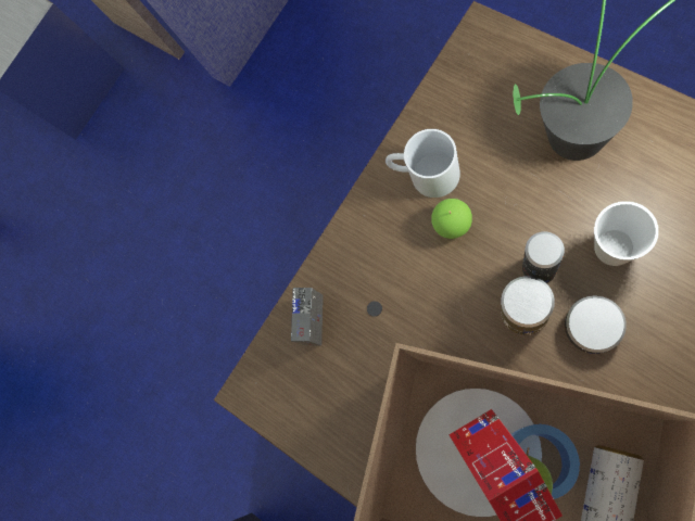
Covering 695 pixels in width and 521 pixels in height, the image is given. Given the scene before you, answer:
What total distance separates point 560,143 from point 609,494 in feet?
1.669

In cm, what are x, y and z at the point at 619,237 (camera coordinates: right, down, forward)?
(42.5, -3.7, 105.3)

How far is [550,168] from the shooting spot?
110.4 cm

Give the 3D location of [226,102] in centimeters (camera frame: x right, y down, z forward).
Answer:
(-38.7, -50.5, 215.3)

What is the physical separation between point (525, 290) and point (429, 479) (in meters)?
0.322

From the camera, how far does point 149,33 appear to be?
2121 mm

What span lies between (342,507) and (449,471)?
86.2 cm

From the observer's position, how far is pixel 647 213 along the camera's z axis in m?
0.957

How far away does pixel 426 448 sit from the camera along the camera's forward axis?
1.034 m

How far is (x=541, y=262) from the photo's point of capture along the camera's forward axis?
94.3 cm

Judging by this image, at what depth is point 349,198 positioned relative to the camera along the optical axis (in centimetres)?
117.0

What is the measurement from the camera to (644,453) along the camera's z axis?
38.63 inches

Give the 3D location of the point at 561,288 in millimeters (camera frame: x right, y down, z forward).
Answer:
(337, 44, 1059)

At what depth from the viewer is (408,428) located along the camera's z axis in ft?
3.481

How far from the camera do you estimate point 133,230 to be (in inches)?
83.69

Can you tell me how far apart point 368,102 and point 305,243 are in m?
0.472
